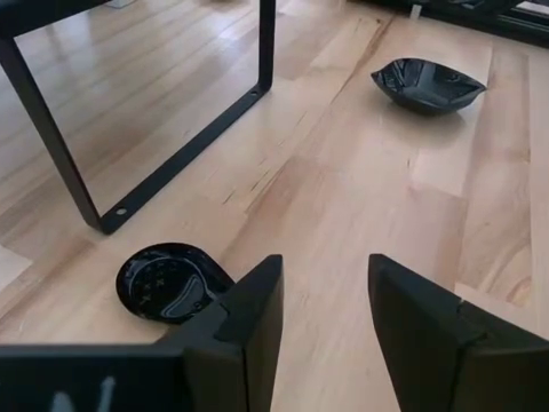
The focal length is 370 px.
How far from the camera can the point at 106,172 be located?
27.7 centimetres

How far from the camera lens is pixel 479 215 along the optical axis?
0.878 feet

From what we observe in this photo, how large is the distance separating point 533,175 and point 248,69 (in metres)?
0.289

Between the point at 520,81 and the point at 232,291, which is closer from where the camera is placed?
the point at 232,291

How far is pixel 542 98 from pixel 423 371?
0.446m

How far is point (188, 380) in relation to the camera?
0.124 feet

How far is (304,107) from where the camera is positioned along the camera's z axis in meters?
0.350

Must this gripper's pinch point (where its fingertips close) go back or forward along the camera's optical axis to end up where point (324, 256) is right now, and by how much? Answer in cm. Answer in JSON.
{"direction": "forward", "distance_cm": 12.7}

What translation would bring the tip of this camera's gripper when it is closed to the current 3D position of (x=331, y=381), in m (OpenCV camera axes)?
(0.013, 0.069, 0.076)

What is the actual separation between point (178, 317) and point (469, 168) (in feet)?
0.843

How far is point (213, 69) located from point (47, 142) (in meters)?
0.237

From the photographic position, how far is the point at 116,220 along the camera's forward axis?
24.6 cm

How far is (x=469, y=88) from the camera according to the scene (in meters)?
0.348

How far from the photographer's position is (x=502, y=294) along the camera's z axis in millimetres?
223

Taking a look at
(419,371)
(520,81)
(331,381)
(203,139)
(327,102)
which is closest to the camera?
(419,371)

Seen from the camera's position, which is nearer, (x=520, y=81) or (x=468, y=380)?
(x=468, y=380)

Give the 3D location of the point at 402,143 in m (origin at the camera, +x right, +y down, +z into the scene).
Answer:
(0.113, -0.055, 0.321)

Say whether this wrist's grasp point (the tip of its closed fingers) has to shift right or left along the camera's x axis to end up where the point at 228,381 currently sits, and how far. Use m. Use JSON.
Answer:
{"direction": "left", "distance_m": 0.022}

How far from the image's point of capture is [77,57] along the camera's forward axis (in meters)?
0.385

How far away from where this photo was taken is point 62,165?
19.3cm

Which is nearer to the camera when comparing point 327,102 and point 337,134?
point 337,134

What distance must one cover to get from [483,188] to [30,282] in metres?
0.320

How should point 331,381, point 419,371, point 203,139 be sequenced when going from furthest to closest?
point 203,139, point 331,381, point 419,371

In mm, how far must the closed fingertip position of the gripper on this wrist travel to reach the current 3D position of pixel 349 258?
133

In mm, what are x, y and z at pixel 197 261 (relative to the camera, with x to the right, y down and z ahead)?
(-44, 32, 214)

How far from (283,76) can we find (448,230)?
230mm

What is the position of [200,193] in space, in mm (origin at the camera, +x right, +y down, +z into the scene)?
(-52, -8, 268)
